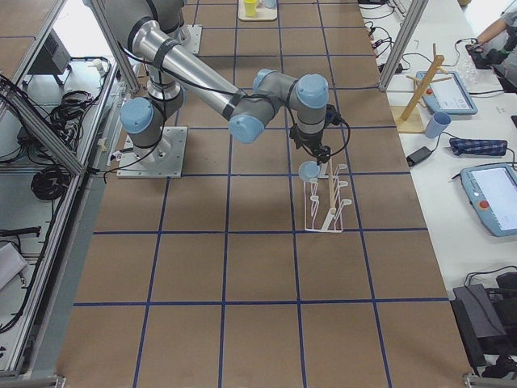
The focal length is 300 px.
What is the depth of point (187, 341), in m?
0.89
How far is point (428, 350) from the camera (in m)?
0.87
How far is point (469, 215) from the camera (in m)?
1.17
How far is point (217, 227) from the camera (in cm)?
107.1
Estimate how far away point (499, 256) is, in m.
1.09
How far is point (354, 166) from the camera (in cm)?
119.6
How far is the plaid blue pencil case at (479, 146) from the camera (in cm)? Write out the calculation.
Real size ~ 23.9 cm
Endpoints: (451, 146), (507, 146)
Apparent size = 507 - 451 = 56 px
Depth = focal length * real size / apparent size = 300 * 23.9 / 56 = 128.0 cm
